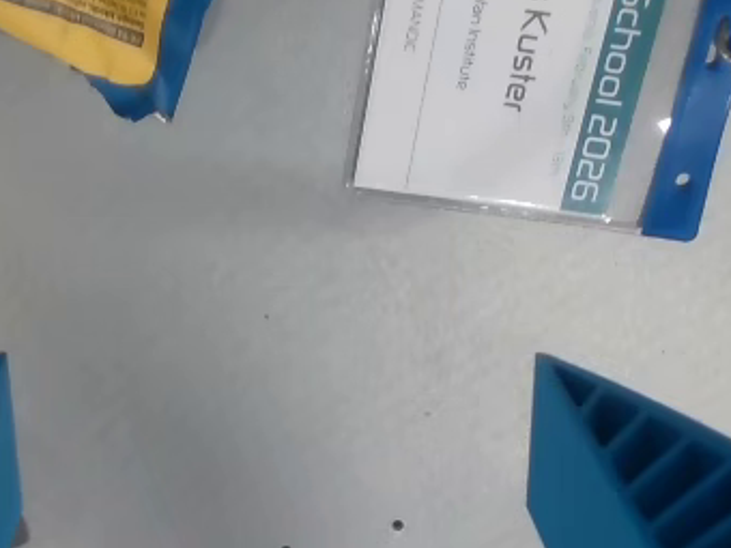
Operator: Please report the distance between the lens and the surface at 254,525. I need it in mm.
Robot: about 399 millimetres
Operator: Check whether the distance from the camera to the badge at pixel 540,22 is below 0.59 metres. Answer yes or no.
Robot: yes
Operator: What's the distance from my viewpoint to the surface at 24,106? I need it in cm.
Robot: about 34.8 centimetres
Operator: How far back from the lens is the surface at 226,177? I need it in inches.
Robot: about 14.2 inches
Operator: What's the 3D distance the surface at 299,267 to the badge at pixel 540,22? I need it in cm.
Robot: about 9.2 centimetres
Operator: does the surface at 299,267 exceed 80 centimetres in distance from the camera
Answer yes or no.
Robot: no
